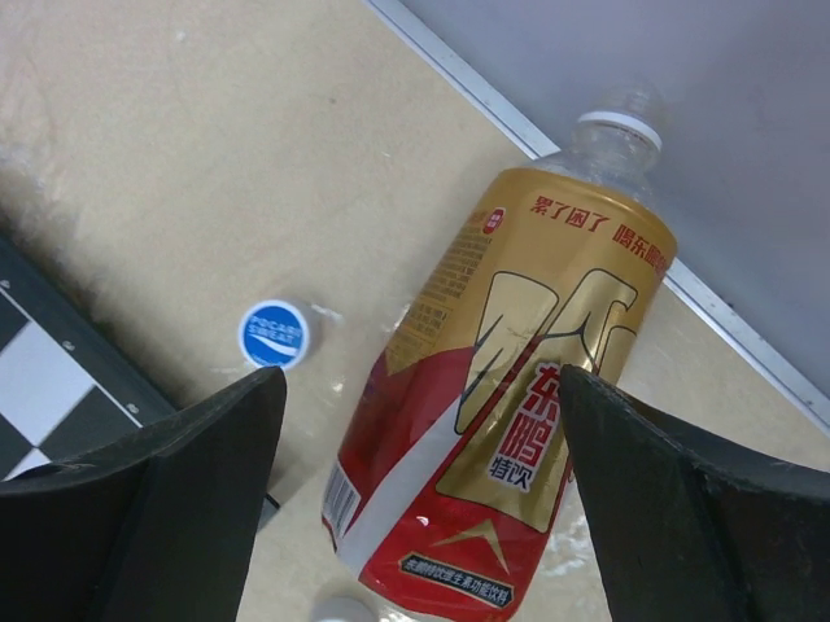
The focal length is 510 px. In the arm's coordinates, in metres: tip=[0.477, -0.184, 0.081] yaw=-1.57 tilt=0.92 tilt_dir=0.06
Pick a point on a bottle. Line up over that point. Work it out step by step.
Bottle: at (450, 473)
Where the gripper would land: (420, 380)
Gap right in the image ≈ 0.009 m
Gap up in the image ≈ -0.025 m
Image right, in the arm's axes = (cos(yaw), sin(yaw)) = (cos(-1.57), sin(-1.57)) = (0.001, -1.000)
Image up, in the arm's axes = (-sin(yaw), cos(yaw)) = (1.000, 0.001)
Move = gap right × image right + gap up × image up = 0.009 × (0.001, -1.000) + (-0.025) × (1.000, 0.001) = (-0.025, -0.009) m
New position = tip + move = (0.477, -0.184) + (-0.025, -0.009) = (0.452, -0.193) m
Distance to move = √((-0.025)² + (-0.009)²) = 0.027 m
Lined up already (within 0.02 m)? 0.027 ≥ 0.02, so no
